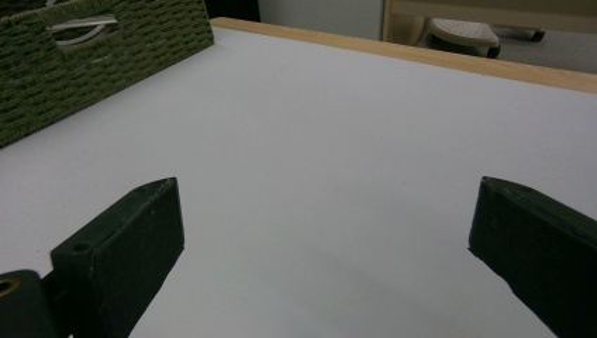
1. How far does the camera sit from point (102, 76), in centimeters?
42.1
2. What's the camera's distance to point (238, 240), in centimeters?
24.0
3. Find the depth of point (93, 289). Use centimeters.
5.9
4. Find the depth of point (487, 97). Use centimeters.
34.3
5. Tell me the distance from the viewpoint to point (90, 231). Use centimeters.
6.5
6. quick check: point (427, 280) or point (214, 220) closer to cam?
point (427, 280)
